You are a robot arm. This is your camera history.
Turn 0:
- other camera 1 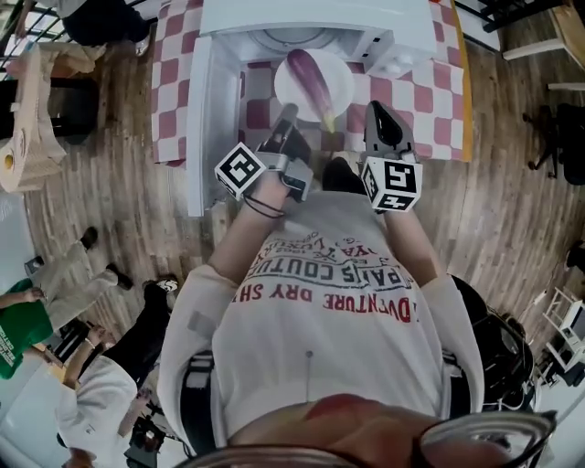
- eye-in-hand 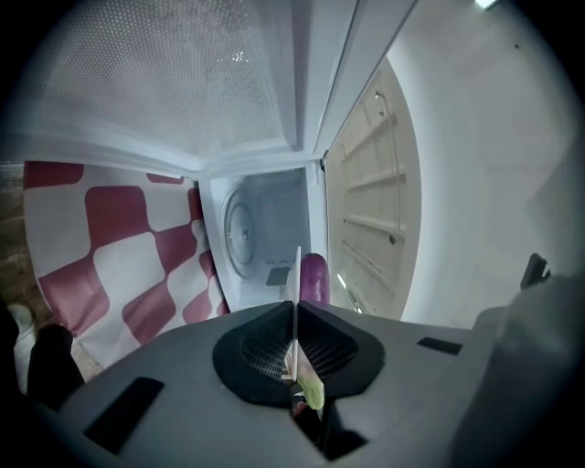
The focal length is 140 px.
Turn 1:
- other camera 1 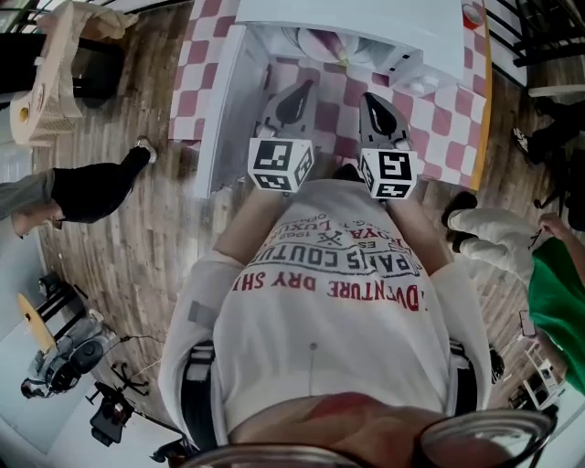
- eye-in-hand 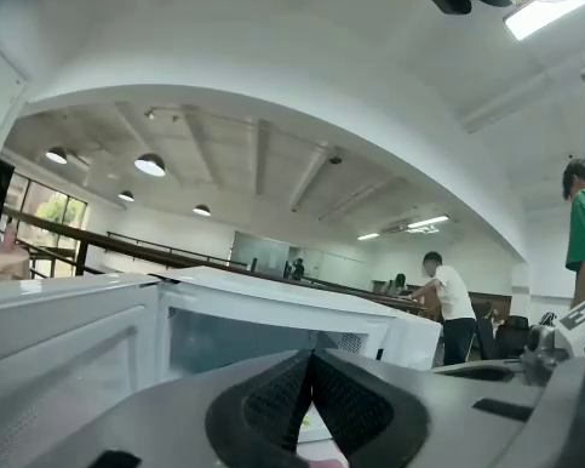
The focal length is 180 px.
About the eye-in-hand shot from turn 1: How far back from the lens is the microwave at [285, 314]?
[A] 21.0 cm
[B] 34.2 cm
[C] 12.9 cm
[A] 21.0 cm

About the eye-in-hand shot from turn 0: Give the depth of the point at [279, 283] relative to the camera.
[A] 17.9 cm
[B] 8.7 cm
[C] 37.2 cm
[C] 37.2 cm

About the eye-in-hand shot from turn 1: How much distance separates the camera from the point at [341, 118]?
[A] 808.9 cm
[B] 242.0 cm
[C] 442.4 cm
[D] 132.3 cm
[D] 132.3 cm

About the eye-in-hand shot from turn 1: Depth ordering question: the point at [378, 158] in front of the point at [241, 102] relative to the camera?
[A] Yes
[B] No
[B] No

